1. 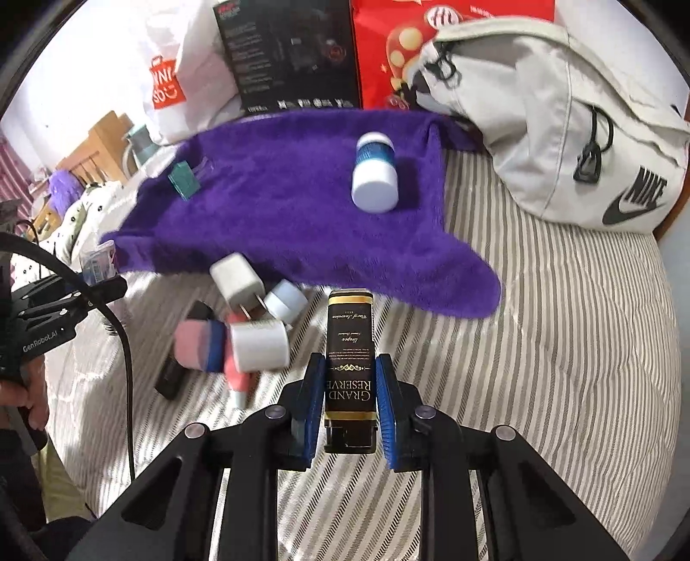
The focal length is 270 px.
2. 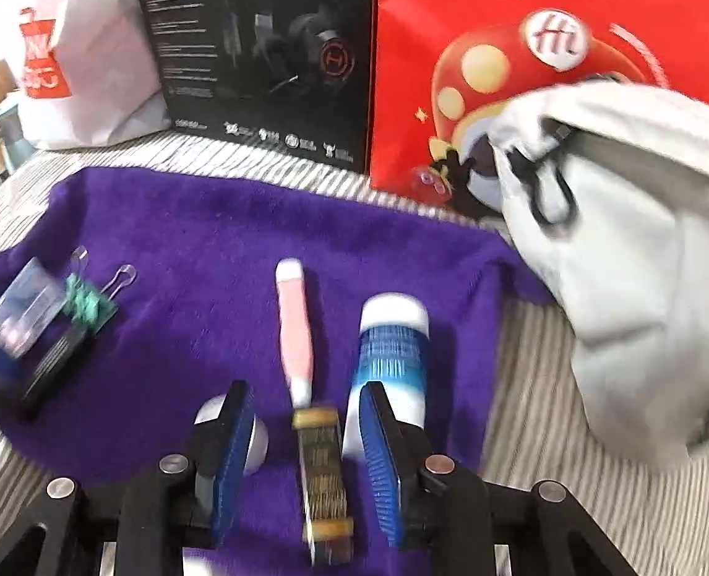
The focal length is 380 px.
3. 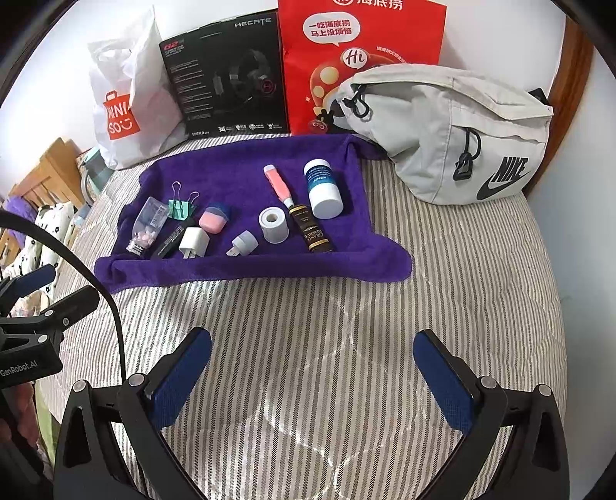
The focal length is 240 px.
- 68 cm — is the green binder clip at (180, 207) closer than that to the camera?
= yes
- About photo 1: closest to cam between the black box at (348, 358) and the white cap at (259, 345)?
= black box
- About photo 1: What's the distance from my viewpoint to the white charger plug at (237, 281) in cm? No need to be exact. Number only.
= 16
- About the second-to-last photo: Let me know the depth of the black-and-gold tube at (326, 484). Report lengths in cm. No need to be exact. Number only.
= 16
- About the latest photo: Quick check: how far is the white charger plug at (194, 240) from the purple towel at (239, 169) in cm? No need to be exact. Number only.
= 15
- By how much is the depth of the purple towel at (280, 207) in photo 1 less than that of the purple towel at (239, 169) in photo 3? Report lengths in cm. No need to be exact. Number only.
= 11
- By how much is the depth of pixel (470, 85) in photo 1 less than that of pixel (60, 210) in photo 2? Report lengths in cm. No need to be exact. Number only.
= 8
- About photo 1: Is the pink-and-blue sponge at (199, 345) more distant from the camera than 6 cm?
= yes
